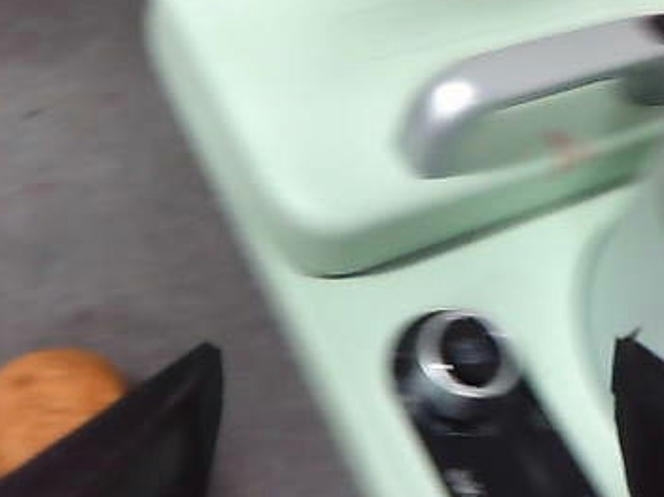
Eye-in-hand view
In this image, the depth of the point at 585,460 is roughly twelve inches.
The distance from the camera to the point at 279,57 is thirteen inches.
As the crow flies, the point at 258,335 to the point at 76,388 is three inches.
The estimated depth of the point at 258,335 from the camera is fifteen inches.
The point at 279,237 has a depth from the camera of twelve inches.
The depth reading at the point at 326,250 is twelve inches.
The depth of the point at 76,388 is twelve inches.
